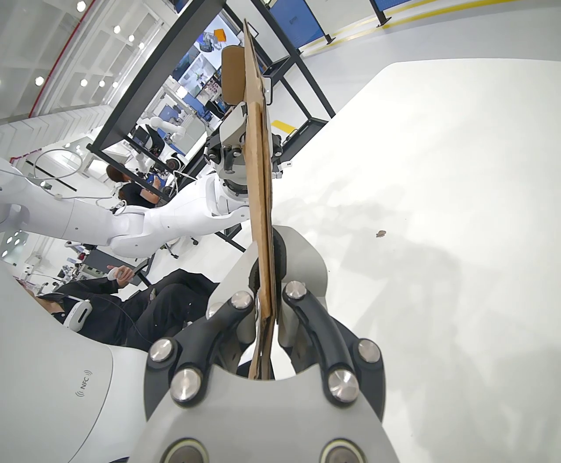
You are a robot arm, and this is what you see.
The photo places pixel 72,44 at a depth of 132.1 inches.
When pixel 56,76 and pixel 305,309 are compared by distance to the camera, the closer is pixel 305,309.
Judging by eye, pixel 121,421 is 11.4 inches from the camera.
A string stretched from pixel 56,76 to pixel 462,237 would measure 233.1 inches.
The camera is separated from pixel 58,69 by 134.5 inches.
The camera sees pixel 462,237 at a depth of 9.1 inches.
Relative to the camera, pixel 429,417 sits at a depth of 6.8 inches.
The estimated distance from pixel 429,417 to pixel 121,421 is 15.6 inches.
